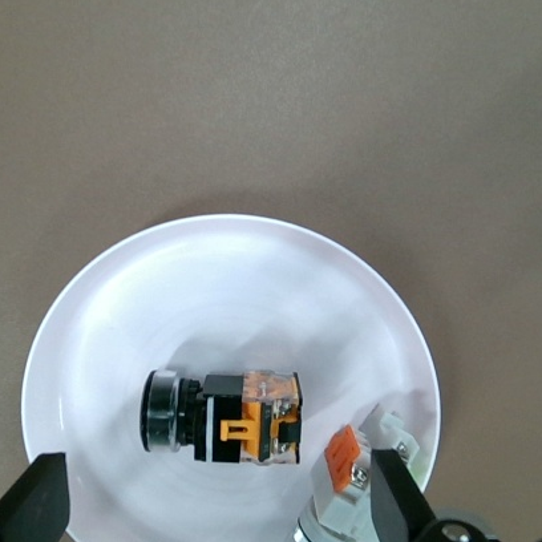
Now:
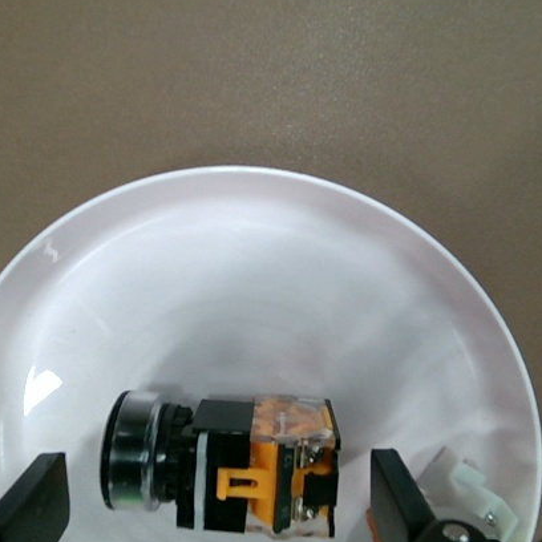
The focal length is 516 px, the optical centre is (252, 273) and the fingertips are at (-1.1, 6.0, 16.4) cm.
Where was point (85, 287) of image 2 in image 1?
[120, 297]
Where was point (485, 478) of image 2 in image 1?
[404, 424]
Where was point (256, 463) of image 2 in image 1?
[246, 416]
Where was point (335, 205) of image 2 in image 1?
[299, 239]
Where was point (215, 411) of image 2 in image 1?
[217, 382]
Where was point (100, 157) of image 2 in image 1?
[126, 201]
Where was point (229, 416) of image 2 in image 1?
[227, 385]
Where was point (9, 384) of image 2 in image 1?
[66, 368]
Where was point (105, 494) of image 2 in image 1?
[144, 441]
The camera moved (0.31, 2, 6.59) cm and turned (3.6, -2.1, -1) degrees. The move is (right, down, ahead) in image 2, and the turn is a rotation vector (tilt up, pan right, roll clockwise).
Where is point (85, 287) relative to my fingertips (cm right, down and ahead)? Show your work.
In image 1: (120, 297)
Lens distortion: small
Without the rotation = (120, 297) rotated by (-3.6, 2.1, 1) degrees = (139, 327)
Parallax in x = 139 - 85 = 54 px
Pixels from centre = 139 - 252 = -113 px
Depth = (focal length * move right - pixels from centre * move ahead) / parallax = (516 * 0.31 - (-113) * 6.59) / 54 = (159.96 - (-744.67)) / 54 = 904.63 / 54 = 16.8 cm
Right of the camera = (x - centre x) * depth / focal length = (85 - 252) * 16.8 / 516 = -5.4 cm
Down from the camera = (y - centre y) * depth / focal length = (287 - 273) * 16.8 / 516 = 0.5 cm
From the fingertips = (right, down, depth) - fingertips = (-5.4, 0.5, 16.8) - (-1.1, 6.0, 16.4) = (-4.3, -5.5, 0.4) cm
Would closing now pinch that exact spot? no
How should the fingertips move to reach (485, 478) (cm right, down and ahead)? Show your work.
In image 1: (404, 424)
Lens distortion: small
Without the rotation = (404, 424) rotated by (-3.6, 2.1, 1) degrees = (425, 465)
Parallax in x = 425 - 485 = -60 px
Pixels from centre = 425 - 252 = 173 px
Depth = (focal length * move right - pixels from centre * move ahead) / parallax = (516 * 0.31 - 173 * 6.59) / (-60) = (159.96 - 1140.07) / (-60) = -980.11 / (-60) = 16.3 cm
Right of the camera = (x - centre x) * depth / focal length = (485 - 252) * 16.3 / 516 = 7.4 cm
Down from the camera = (y - centre y) * depth / focal length = (478 - 273) * 16.3 / 516 = 6.5 cm
From the fingertips = (right, down, depth) - fingertips = (7.4, 6.5, 16.3) - (-1.1, 6.0, 16.4) = (8.5, 0.5, -0.1) cm
Would closing now pinch that exact spot? no
